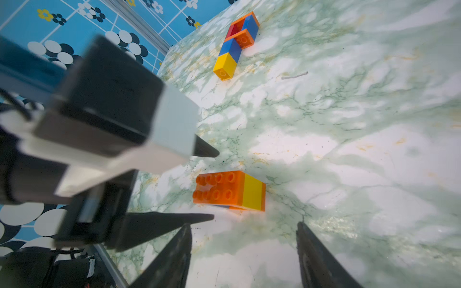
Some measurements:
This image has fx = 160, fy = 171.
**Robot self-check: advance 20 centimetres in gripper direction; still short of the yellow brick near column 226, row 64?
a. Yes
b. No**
a.

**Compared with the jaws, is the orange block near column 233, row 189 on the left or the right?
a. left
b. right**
a.

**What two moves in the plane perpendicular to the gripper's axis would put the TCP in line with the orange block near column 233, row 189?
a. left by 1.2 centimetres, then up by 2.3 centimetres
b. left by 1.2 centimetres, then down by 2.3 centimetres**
b.

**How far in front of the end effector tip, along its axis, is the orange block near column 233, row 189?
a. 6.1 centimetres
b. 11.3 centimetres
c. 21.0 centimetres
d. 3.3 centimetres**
a.

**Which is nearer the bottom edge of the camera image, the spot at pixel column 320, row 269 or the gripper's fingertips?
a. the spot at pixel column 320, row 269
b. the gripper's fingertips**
a.

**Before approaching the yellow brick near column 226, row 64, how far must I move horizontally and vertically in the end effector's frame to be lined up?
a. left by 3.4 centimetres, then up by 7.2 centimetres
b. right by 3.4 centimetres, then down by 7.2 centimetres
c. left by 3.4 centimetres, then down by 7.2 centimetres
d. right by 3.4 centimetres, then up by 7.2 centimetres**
a.

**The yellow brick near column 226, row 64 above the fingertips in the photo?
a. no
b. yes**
b.

